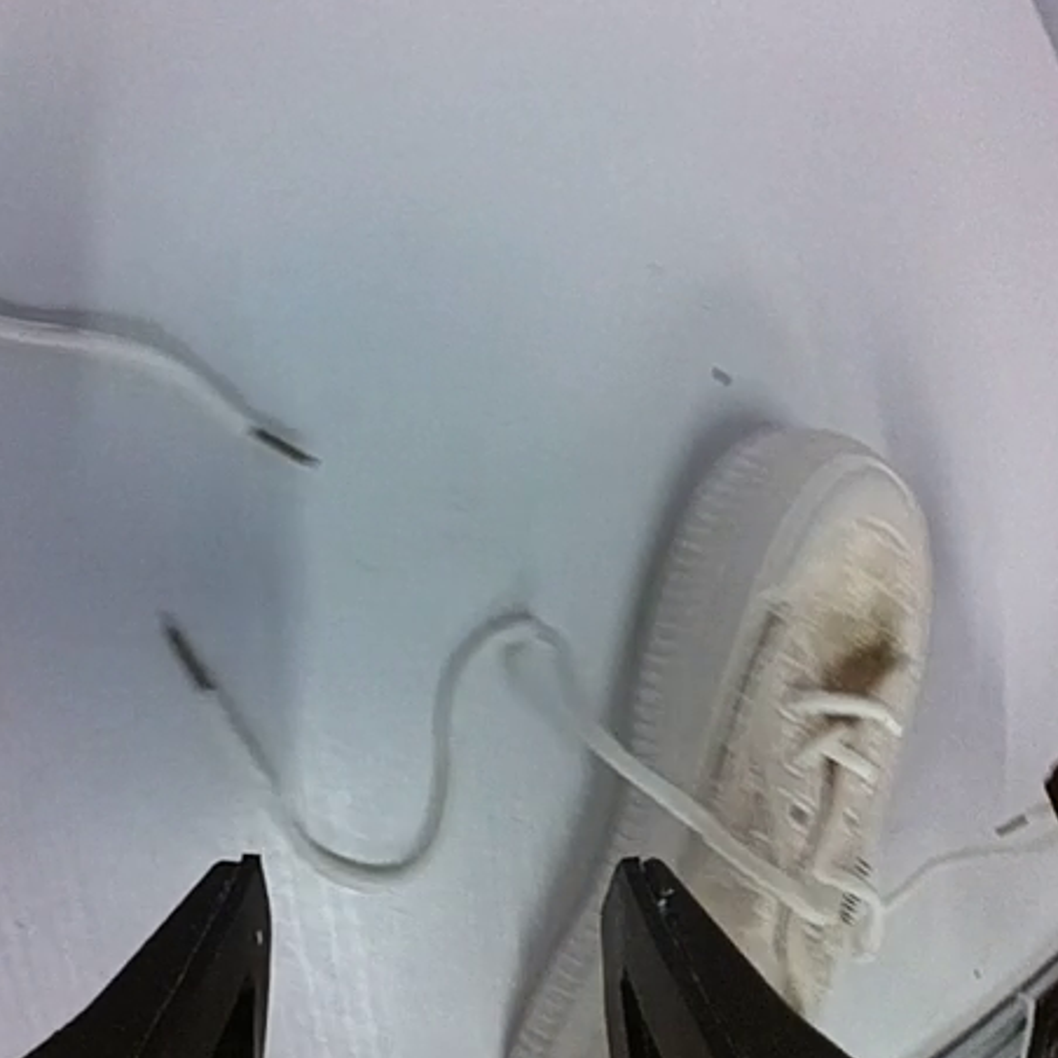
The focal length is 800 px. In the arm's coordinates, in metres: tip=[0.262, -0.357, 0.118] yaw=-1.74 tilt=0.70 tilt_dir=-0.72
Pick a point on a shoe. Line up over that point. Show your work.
Shoe: at (782, 649)
Going straight down, the gripper lands at: (274, 739)
Gap right in the image ≈ 0.131 m
Gap up in the image ≈ 0.021 m
Image right, in the arm's axes = (cos(yaw), sin(yaw)) = (cos(-1.74), sin(-1.74)) = (-0.168, -0.986)
Image up, in the arm's axes = (-sin(yaw), cos(yaw)) = (0.986, -0.168)
Move = gap right × image right + gap up × image up = 0.131 × (-0.168, -0.986) + 0.021 × (0.986, -0.168) = (-0.001, -0.133) m
New position = tip + move = (0.262, -0.357) + (-0.001, -0.133) = (0.261, -0.490) m
Distance to move = √((-0.001)² + (-0.133)²) = 0.133 m
Lined up already (within 0.02 m)? 0.133 ≥ 0.02, so no
